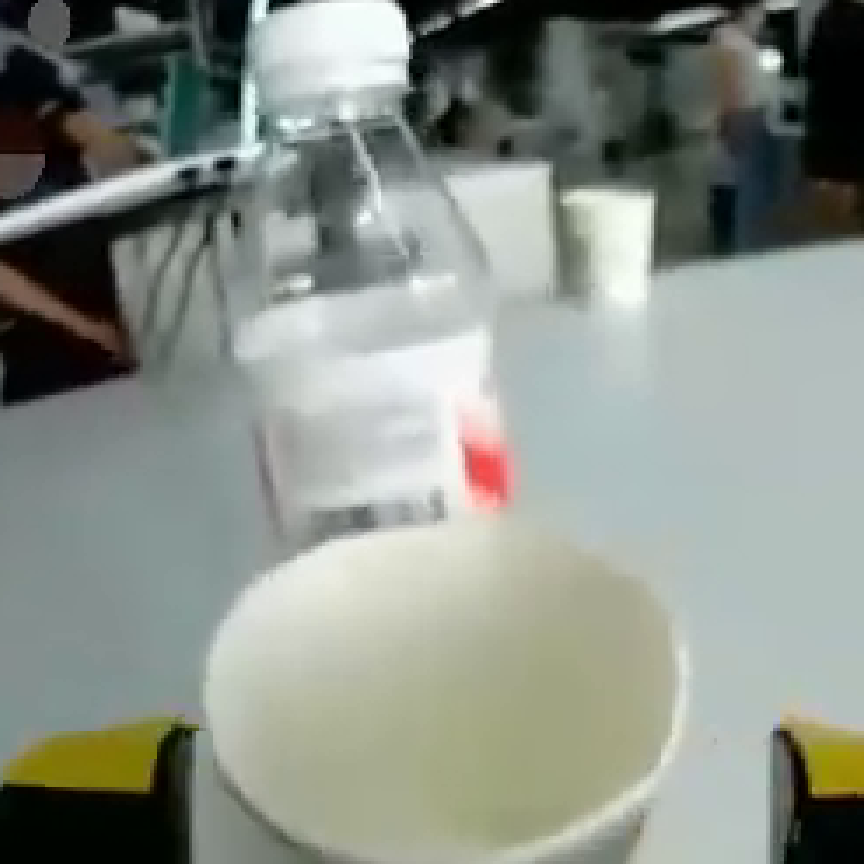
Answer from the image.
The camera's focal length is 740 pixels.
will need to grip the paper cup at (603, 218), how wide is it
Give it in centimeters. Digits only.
6.7
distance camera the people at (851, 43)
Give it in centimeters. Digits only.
260.5
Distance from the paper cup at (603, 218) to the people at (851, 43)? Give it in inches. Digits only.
115.9
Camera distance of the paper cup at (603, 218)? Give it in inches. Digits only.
21.1
